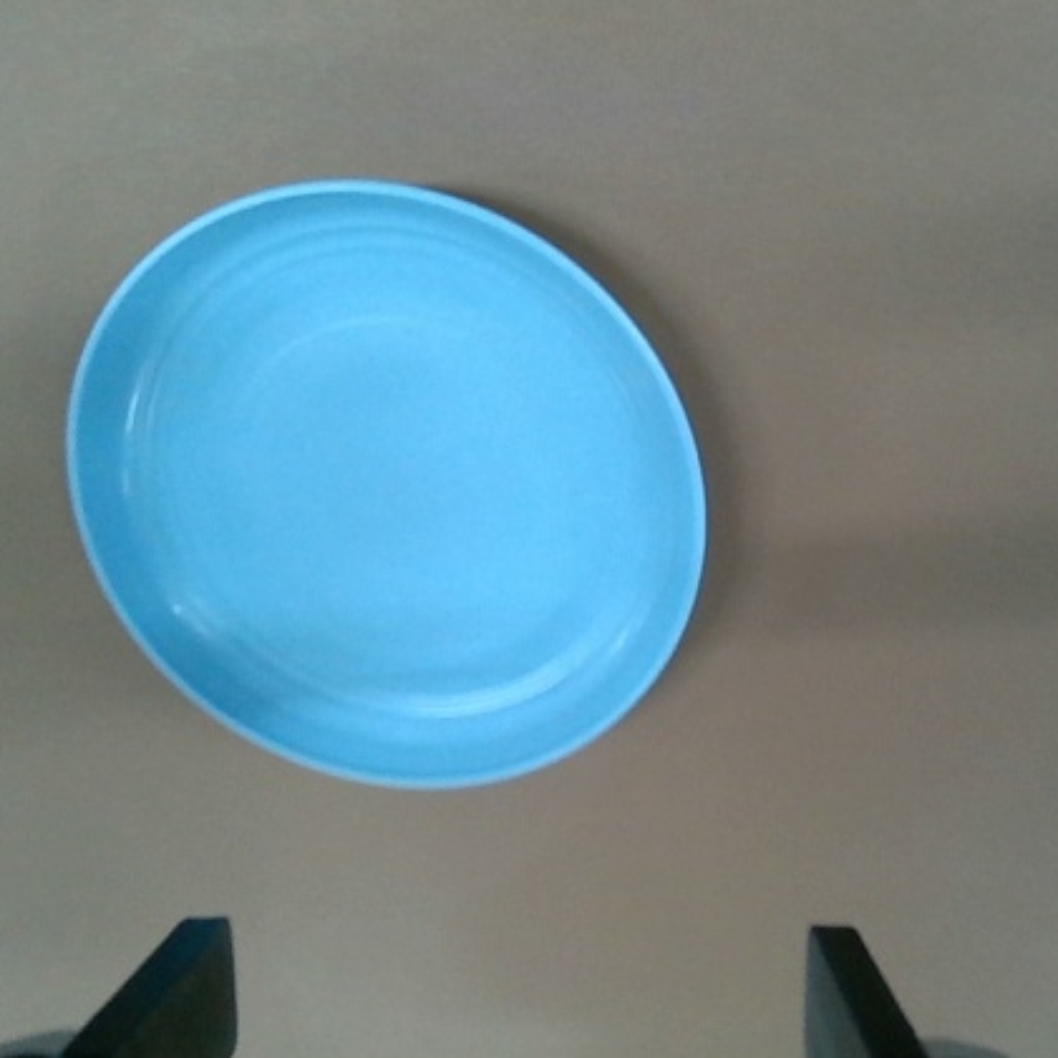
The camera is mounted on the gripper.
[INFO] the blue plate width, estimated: 198 mm
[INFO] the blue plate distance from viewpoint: 312 mm
